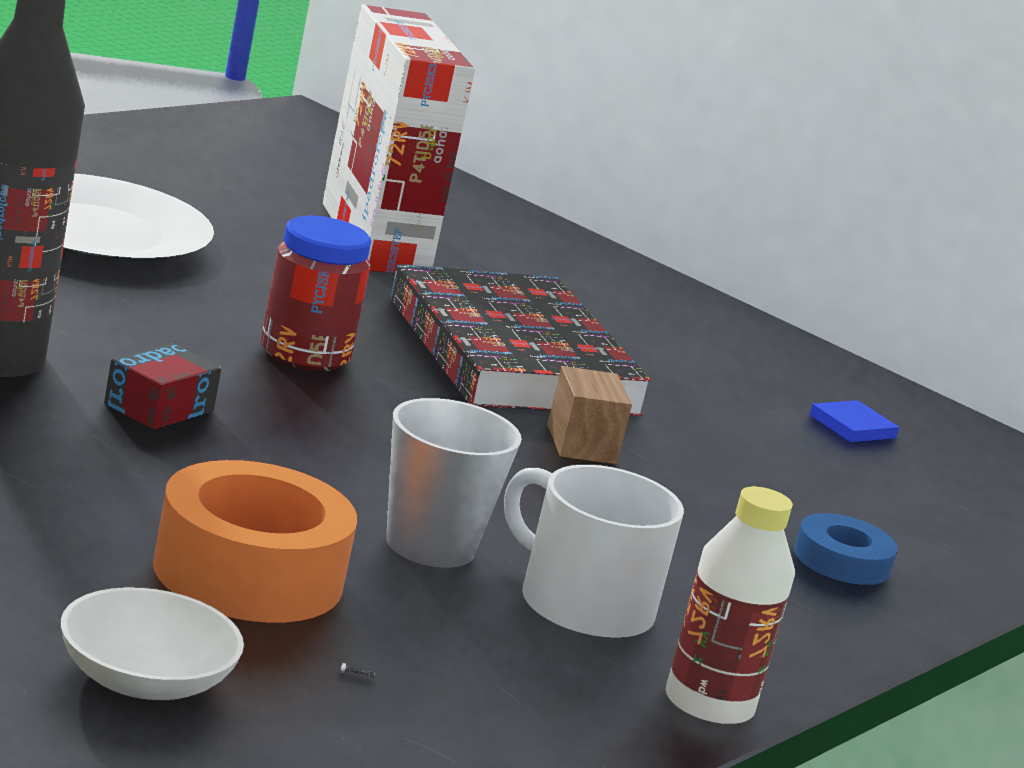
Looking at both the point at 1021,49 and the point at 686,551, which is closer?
the point at 686,551

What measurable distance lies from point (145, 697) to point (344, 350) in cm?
53.2

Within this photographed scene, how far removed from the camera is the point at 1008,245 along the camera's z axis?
1938mm

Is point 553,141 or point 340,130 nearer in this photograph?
point 340,130

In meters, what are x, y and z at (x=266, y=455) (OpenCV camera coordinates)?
(-0.163, 0.048, 1.599)

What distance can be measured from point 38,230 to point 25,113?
8.2 cm

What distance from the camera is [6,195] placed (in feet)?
5.161

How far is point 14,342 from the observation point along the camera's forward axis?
1617 mm

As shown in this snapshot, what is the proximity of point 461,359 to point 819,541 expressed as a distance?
31.7 cm

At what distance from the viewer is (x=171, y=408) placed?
1.604 meters

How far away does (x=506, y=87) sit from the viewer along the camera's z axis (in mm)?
2244

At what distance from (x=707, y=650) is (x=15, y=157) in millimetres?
560

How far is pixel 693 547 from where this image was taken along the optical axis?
5.282 feet

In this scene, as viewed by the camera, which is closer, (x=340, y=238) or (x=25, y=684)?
(x=25, y=684)

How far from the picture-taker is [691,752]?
1.353 m

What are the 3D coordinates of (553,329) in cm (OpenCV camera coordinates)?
(3.2, -4.2, 185.5)

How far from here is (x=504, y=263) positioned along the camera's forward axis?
2.068 m

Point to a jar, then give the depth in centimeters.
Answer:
(316, 293), 172.2 centimeters

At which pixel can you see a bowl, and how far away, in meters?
(150,642), 1.326 meters
